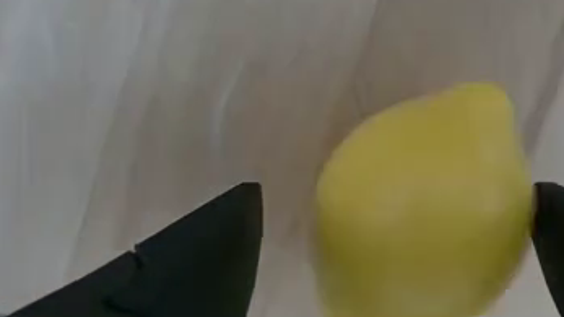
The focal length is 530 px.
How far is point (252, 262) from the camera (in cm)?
9.9
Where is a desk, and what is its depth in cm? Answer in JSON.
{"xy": [73, 15], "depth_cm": 10.8}
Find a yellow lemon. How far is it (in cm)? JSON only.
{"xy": [423, 217], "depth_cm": 9.7}
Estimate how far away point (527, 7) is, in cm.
12.7
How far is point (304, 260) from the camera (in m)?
0.13
